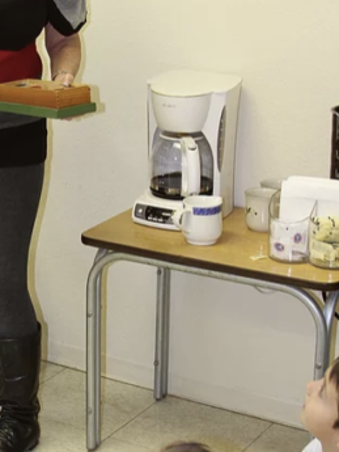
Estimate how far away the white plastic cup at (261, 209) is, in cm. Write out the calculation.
Opposite edges: (260, 187), (260, 232)
True size ~ 9.9 cm
Size in pixels = 232 - 187 = 45 px
Focal length ~ 1010 px
Depth = focal length * true size / size in pixels = 1010 * 9.9 / 45 = 222.2 cm
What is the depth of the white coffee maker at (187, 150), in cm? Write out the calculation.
Opposite edges: (192, 70), (176, 231)
True size ~ 37.0 cm
Size in pixels = sqrt((192 - 176)**2 + (231 - 70)**2) = 162 px
Depth = focal length * true size / size in pixels = 1010 * 37.0 / 162 = 230.7 cm
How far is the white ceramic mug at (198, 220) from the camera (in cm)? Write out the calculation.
Opposite edges: (198, 194), (198, 245)
True size ~ 10.8 cm
Size in pixels = 245 - 194 = 51 px
Depth = focal length * true size / size in pixels = 1010 * 10.8 / 51 = 213.9 cm
